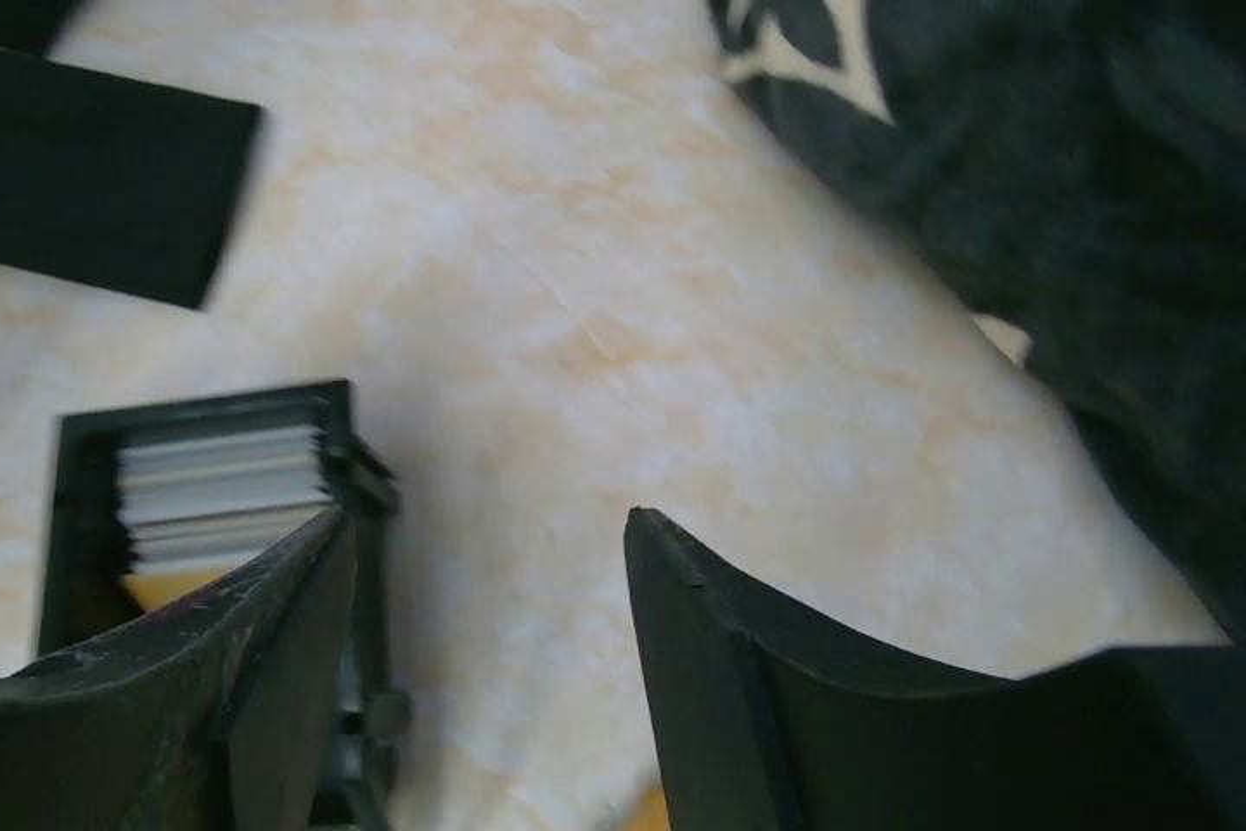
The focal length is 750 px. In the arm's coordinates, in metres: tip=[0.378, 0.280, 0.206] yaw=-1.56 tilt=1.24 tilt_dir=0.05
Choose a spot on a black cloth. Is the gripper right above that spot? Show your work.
Black cloth: pixel (56, 168)
Where the gripper would land: (541, 623)
Offset right in the picture ≈ -0.264 m
Offset up in the picture ≈ 0.242 m
Picture right, in the arm's axes = (cos(yaw), sin(yaw)) = (cos(-1.56), sin(-1.56)) = (0.011, -1.000)
Picture up, in the arm's axes = (-sin(yaw), cos(yaw)) = (1.000, 0.011)
Move = offset right × picture right + offset up × picture up = -0.264 × (0.011, -1.000) + 0.242 × (1.000, 0.011) = (0.239, 0.267) m
Goal = tip + move = (0.378, 0.280) + (0.239, 0.267) = (0.617, 0.547) m
Length of the move = √(0.239² + 0.267²) = 0.358 m
Lined up (within 0.02 m)? 0.358 ≥ 0.02, so no
